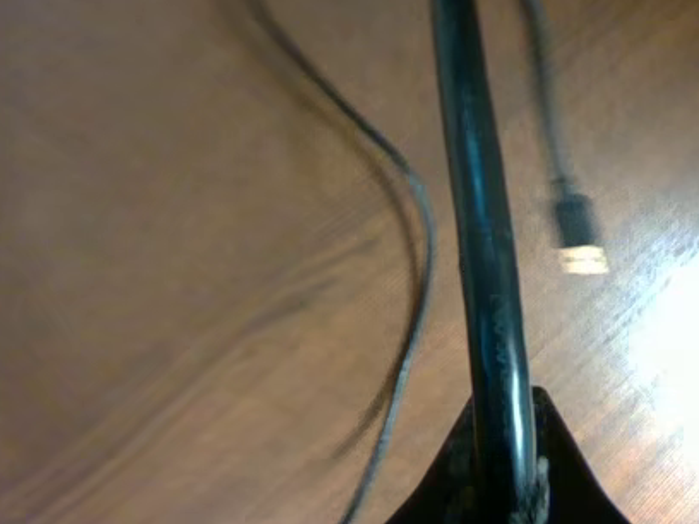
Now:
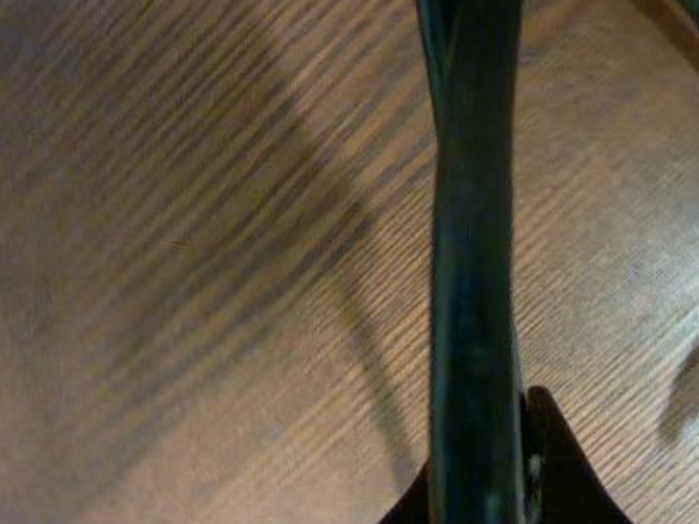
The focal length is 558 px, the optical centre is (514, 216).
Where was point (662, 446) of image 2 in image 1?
out of view
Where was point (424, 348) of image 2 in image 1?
[632, 80]
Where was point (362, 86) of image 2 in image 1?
out of view
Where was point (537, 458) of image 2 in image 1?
on the gripper
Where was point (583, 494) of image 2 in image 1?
on the gripper
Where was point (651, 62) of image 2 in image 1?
out of view
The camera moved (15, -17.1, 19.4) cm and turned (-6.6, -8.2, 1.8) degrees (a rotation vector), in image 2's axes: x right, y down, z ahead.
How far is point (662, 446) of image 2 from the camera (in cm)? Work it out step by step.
Match in image 1: out of view, so can't triangulate
Depth ~ 15.9 cm
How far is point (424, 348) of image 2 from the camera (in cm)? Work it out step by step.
Match in image 1: (632, 80)
Lens distortion: small
Without the rotation = (632, 80) rotated by (6.6, 8.2, -1.8) degrees = (719, -3)
Disparity in y = -3 - 348 = -351 px
Pixels from centre = -3 - 216 = -219 px
Depth = (focal length * move down - pixels from centre * move ahead) / disparity = (558 * (-17.1) - (-219) * 19.4) / (-351) = (-9541.8 - (-4248.6)) / (-351) = -5293.2 / (-351) = 15.1 cm
